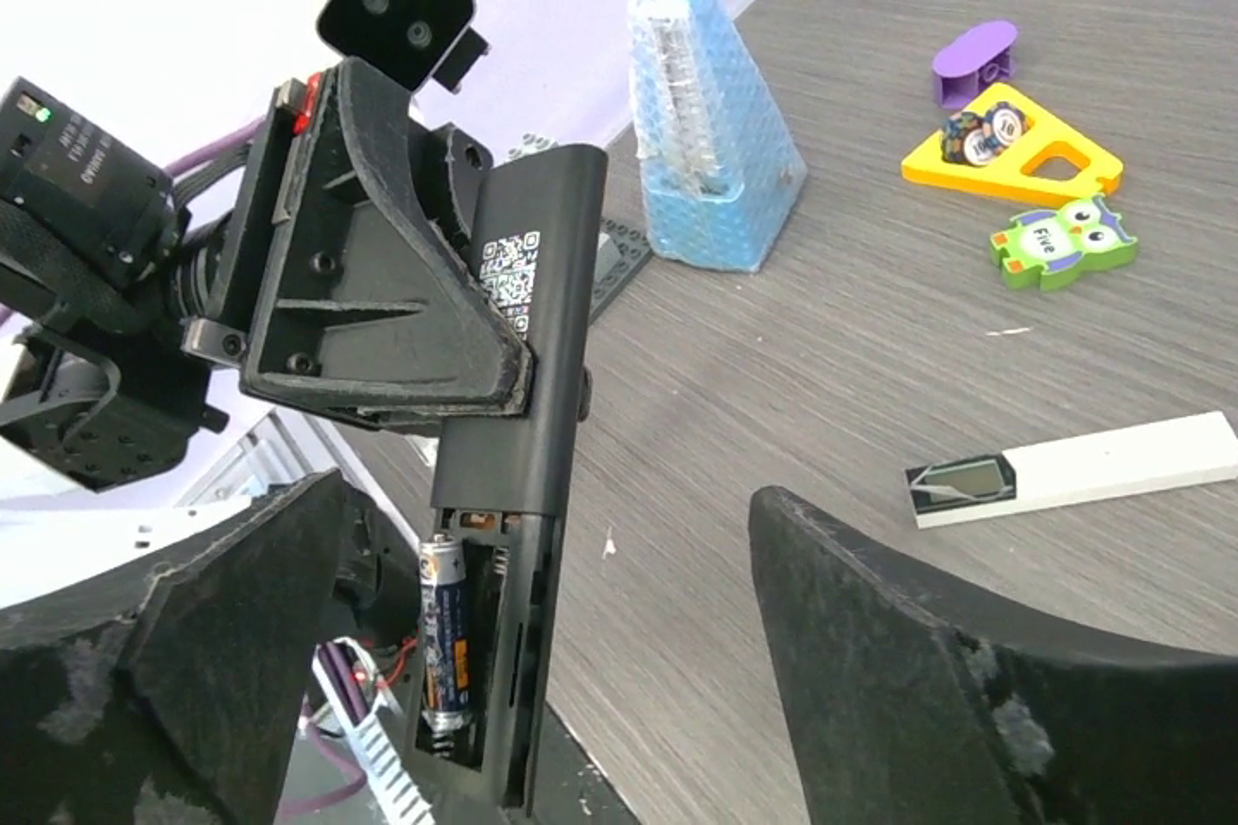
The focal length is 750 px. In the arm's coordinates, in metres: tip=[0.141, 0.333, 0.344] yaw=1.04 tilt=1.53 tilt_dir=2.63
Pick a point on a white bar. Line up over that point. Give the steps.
White bar: pixel (1173, 454)
Spot straight below the gripper: (575, 529)
Offset right in the picture ~ 0.194 m
Offset up in the picture ~ 0.132 m
Picture right, in the arm's axes = (cos(yaw), sin(yaw)) = (cos(1.04), sin(1.04)) = (0.506, 0.862)
Picture up, in the arm's axes = (-sin(yaw), cos(yaw)) = (-0.862, 0.506)
Move = offset right * picture right + offset up * picture up = 0.194 * (0.506, 0.862) + 0.132 * (-0.862, 0.506) = (-0.016, 0.234) m
Target = tip + move = (0.141, 0.333) + (-0.016, 0.234) = (0.125, 0.567) m
Distance to move = sqrt((-0.016)**2 + 0.234**2) = 0.235 m
Lined up before the move (within 0.02 m)? 0.235 >= 0.02, so no
